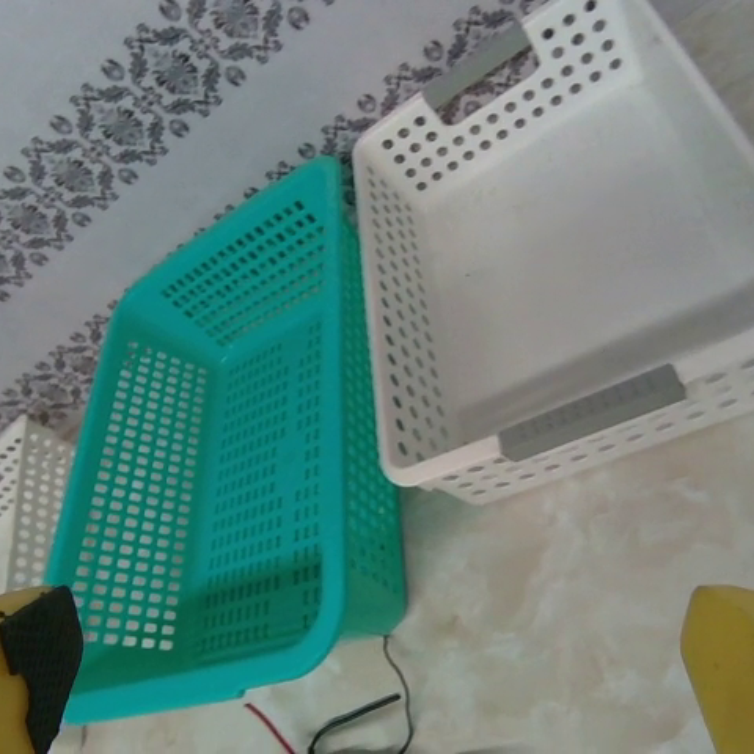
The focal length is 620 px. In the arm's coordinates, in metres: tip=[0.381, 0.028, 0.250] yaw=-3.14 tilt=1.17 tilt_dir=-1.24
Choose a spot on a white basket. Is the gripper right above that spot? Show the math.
White basket: pixel (599, 283)
Where the gripper would land: (730, 732)
Gap right in the image ≈ 0.001 m
Gap up in the image ≈ 0.241 m
Image right, in the arm's axes = (cos(yaw), sin(yaw)) = (cos(-3.14), sin(-3.14)) = (-1.000, -0.002)
Image up, in the arm's axes = (-sin(yaw), cos(yaw)) = (0.002, -1.000)
Move = gap right · image right + gap up · image up = 0.001 · (-1.000, -0.002) + 0.241 · (0.002, -1.000) = (-0.001, -0.241) m
New position = tip + move = (0.381, 0.028) + (-0.001, -0.241) = (0.380, -0.213) m
Distance to move = √((-0.001)² + (-0.241)²) = 0.241 m
Lined up (within 0.02 m)? 0.241 ≥ 0.02, so no
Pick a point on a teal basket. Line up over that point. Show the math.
Teal basket: pixel (228, 534)
Where the gripper would land: (730, 732)
Gap right in the image ≈ -0.314 m
Gap up in the image ≈ 0.153 m
Image right, in the arm's axes = (cos(yaw), sin(yaw)) = (cos(-3.14), sin(-3.14)) = (-1.000, -0.002)
Image up, in the arm's axes = (-sin(yaw), cos(yaw)) = (0.002, -1.000)
Move = gap right · image right + gap up · image up = -0.314 · (-1.000, -0.002) + 0.153 · (0.002, -1.000) = (0.314, -0.152) m
New position = tip + move = (0.381, 0.028) + (0.314, -0.152) = (0.695, -0.124) m
Distance to move = √(0.314² + (-0.152)²) = 0.349 m
Lined up before moving (within 0.02 m)? 0.349 ≥ 0.02, so no
